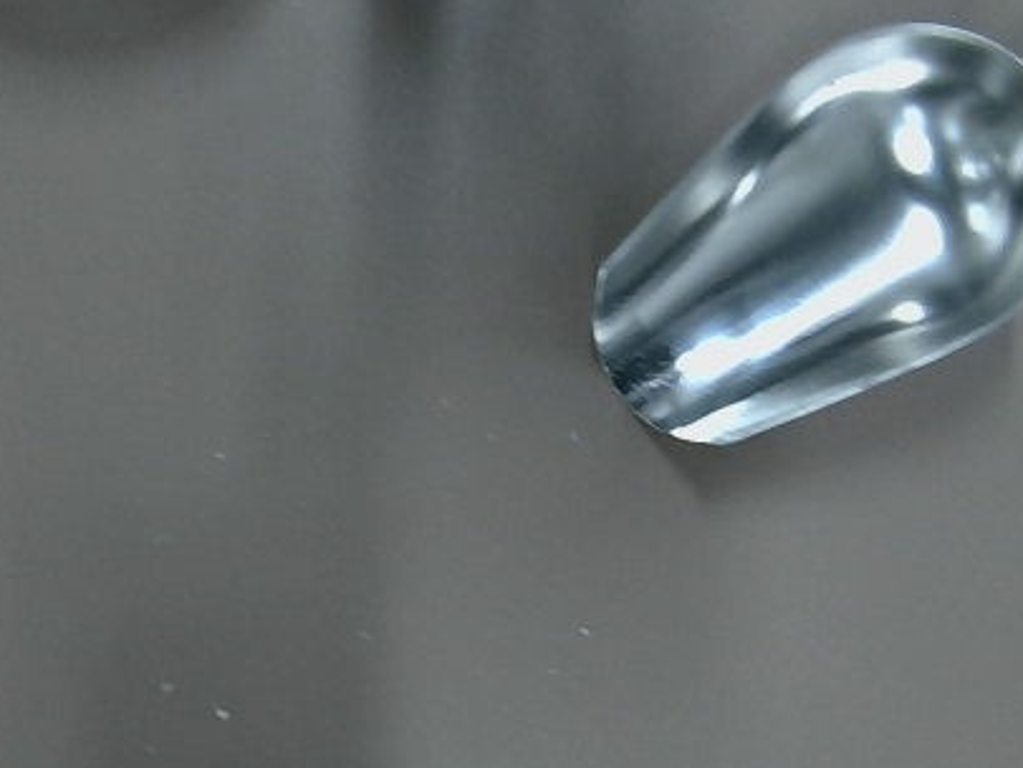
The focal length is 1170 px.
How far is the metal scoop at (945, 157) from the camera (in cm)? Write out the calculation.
Real size ~ 9.4 cm
Endpoints: (891, 29), (1012, 315)
Apparent size = sqrt((1012 - 891)**2 + (315 - 29)**2) = 311 px
Depth = focal length * real size / apparent size = 1170 * 9.4 / 311 = 35.4 cm
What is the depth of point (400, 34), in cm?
39.1
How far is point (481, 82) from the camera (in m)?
0.389
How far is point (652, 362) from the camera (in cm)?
36.9
